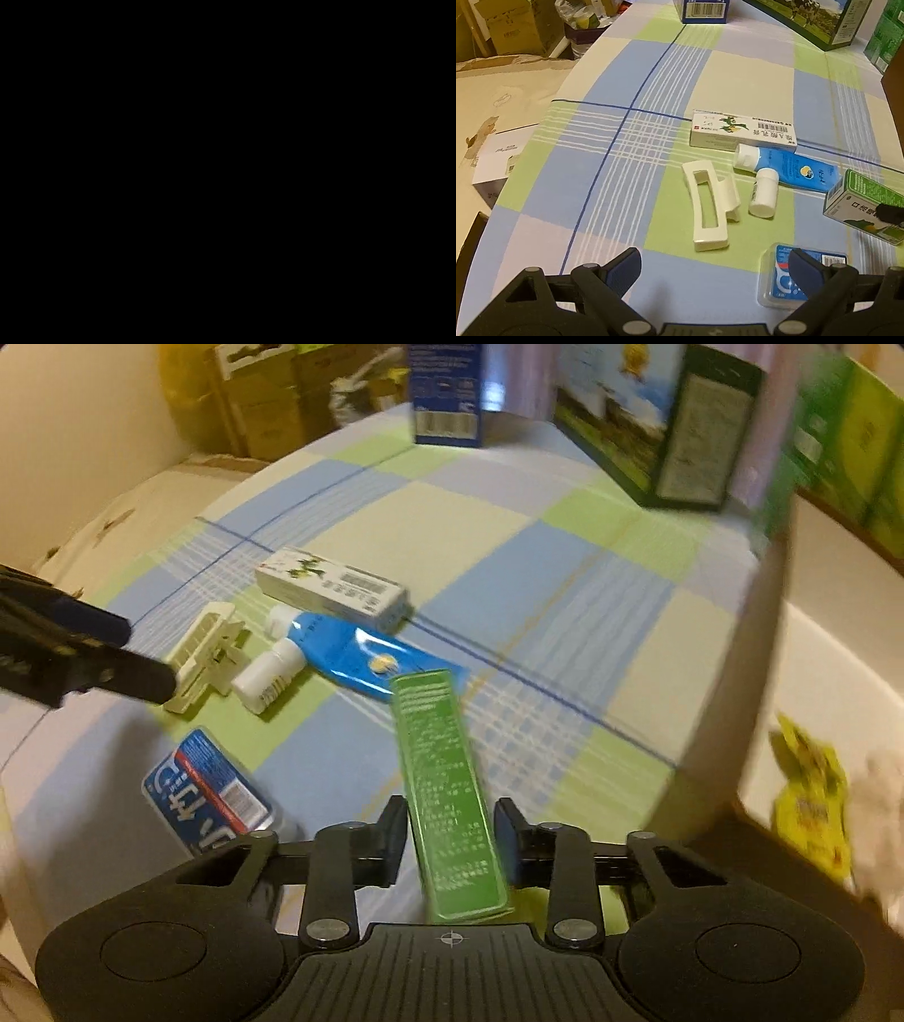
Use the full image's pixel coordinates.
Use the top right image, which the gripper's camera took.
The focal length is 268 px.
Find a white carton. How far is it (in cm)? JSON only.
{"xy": [743, 134], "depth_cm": 28.1}
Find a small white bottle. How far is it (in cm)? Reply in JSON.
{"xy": [764, 197], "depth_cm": 25.0}
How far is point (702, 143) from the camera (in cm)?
28.8
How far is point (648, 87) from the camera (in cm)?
33.0
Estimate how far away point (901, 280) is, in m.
0.08
